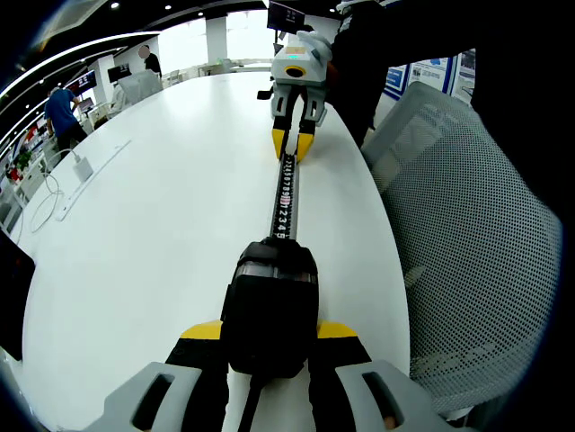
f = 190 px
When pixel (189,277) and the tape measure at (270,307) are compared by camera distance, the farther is pixel (189,277).
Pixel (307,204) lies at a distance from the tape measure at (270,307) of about seventeen centimetres.
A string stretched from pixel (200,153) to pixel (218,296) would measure twenty-six centimetres.
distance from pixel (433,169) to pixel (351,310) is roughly twenty-two centimetres
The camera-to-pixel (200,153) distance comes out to thirty centimetres.
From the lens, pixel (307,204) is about twenty-three centimetres away.
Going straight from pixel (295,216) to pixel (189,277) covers thirteen centimetres.
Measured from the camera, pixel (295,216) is twenty-two centimetres away.
